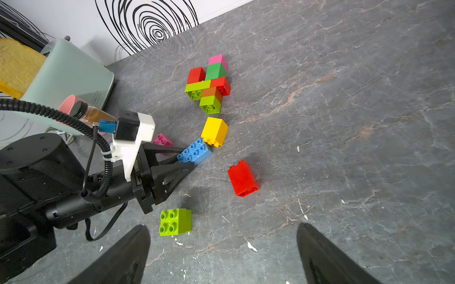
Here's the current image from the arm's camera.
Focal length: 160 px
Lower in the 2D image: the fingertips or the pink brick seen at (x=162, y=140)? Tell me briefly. In the 2D image, the fingertips appear lower than the pink brick seen at (x=162, y=140).
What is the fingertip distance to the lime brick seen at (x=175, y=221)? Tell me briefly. Estimated at 0.155 meters.
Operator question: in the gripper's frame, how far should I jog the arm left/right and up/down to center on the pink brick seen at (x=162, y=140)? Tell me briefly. The gripper should go 0.133 meters left and 0.064 meters down.
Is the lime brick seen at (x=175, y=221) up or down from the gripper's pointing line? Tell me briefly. The gripper should go down.
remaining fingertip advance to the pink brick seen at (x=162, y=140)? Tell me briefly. Close to 0.246 meters.
